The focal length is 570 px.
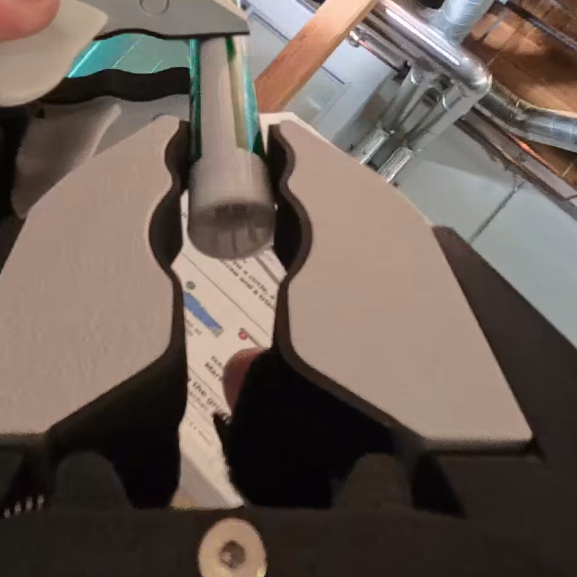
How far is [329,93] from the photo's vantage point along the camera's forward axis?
4119mm

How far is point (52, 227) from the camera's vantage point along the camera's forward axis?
8.9cm

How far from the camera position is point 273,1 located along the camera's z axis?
3957mm

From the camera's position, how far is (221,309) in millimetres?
385

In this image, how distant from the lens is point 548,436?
7.3cm
